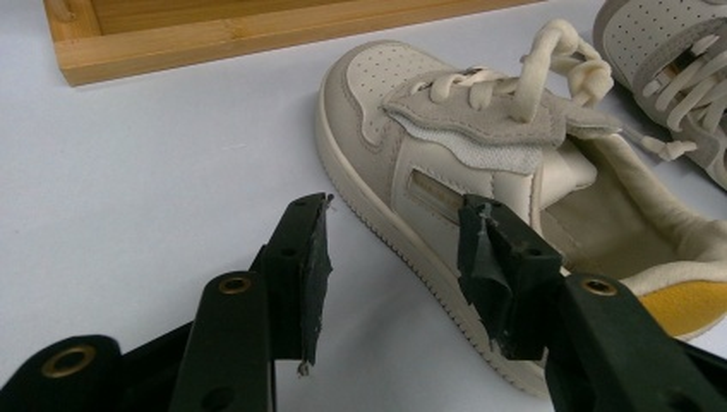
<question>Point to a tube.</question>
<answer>tube not visible</answer>
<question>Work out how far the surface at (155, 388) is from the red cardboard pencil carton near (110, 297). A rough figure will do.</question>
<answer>not visible</answer>
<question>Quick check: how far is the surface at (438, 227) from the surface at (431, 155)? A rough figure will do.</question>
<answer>1 in</answer>
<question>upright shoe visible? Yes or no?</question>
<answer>yes</answer>
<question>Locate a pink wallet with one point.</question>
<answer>not in this picture</answer>
